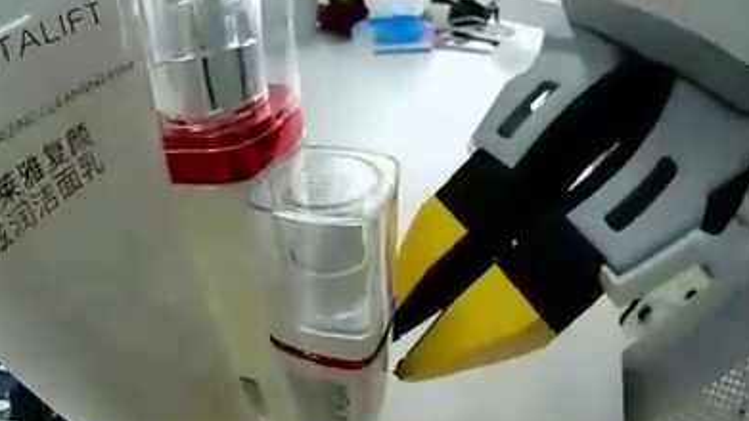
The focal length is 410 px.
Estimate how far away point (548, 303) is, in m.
0.09
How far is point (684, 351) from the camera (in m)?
0.15
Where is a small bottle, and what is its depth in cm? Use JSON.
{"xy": [328, 203], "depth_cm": 7.8}
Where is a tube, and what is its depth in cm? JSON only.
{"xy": [68, 293], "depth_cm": 5.3}
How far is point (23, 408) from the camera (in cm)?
15.9
